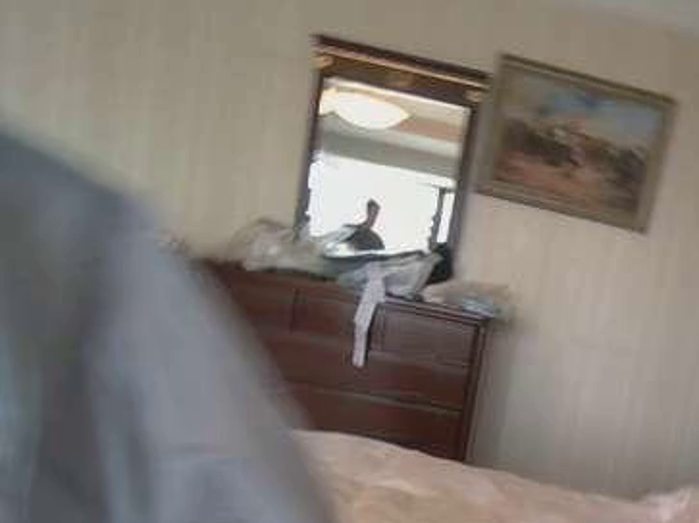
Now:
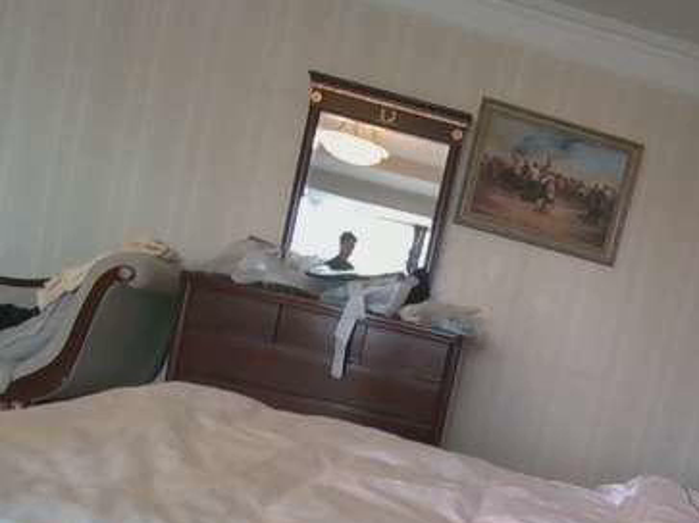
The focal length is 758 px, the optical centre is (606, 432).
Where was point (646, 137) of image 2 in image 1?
[679, 91]
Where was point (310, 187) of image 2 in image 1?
[323, 152]
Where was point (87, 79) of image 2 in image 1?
[83, 53]
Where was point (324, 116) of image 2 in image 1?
[333, 82]
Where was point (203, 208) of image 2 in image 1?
[212, 188]
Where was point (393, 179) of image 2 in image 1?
[411, 141]
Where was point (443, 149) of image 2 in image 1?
[462, 111]
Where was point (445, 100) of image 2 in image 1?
[462, 59]
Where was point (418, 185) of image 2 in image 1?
[438, 146]
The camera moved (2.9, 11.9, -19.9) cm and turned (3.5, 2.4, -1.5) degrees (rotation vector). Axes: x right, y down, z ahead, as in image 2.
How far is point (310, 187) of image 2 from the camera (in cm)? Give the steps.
In image 1: (323, 152)
Lens distortion: small
Without the rotation = (323, 152) rotated by (-3.5, -2.4, 1.5) degrees = (299, 192)
Parallax in x = 299 − 310 = -11 px
Pixels from centre = 299 − 606 = -307 px
Depth = (focal length × move right − pixels from centre × move ahead) / parallax = (758 × 2.9 − (-307) × (-19.9)) / (-11) = (2198.2 − 6109.3) / (-11) = -3911.1 / (-11) = 355.6 cm
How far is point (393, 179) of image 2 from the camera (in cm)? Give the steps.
In image 1: (411, 141)
Lens distortion: small
Without the rotation = (411, 141) rotated by (-3.5, -2.4, 1.5) degrees = (388, 185)
Parallax in y = 185 − 179 = 6 px, too small to triangulate
Depth by eye ≈ 358.3 cm
